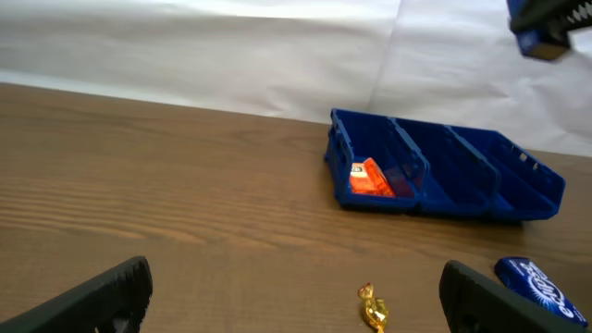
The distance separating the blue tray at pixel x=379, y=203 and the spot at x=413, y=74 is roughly 30.8 cm.
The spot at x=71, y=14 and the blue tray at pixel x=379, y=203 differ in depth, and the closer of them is the blue tray at pixel x=379, y=203.
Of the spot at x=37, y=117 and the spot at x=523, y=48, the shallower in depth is the spot at x=523, y=48.
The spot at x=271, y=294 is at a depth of 27.6 cm.
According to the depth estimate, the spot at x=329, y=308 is 27.3 cm from the camera.
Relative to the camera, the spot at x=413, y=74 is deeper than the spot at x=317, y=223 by 19.4 cm.
